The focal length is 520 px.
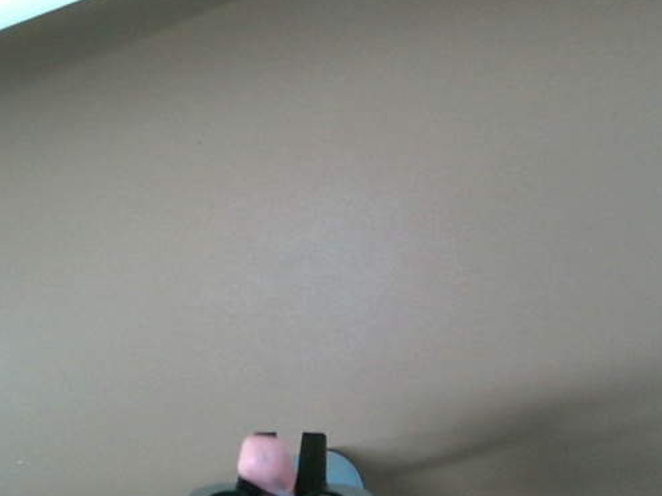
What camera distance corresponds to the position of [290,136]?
15.96 inches

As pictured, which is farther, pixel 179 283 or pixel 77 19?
pixel 77 19

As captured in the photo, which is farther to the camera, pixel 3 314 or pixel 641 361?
pixel 3 314

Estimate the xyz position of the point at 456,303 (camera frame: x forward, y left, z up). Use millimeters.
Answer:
(362, -87, -39)

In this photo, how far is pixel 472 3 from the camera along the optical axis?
38.8cm

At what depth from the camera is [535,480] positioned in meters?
0.336

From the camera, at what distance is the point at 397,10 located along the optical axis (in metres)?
0.400

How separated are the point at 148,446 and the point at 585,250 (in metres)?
0.352

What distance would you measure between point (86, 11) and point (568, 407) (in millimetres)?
500

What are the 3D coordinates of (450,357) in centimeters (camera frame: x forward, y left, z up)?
(35.8, -8.3, -7.6)

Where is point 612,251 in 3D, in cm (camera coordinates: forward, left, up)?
(34.5, -18.6, -0.2)

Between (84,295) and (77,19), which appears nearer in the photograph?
(84,295)

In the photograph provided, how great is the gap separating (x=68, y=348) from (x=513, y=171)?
37.5cm

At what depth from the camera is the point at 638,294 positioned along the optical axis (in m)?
0.338

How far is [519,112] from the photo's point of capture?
370 millimetres

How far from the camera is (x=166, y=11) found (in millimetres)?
445

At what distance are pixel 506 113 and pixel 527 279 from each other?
4.63 inches

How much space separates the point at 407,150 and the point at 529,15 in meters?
0.127

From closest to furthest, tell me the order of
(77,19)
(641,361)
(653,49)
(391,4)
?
(641,361) < (653,49) < (391,4) < (77,19)

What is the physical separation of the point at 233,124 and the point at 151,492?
295 mm

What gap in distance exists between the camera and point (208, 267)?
1.332 ft

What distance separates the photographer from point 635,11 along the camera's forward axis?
36.3 centimetres

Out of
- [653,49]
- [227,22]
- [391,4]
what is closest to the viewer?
[653,49]
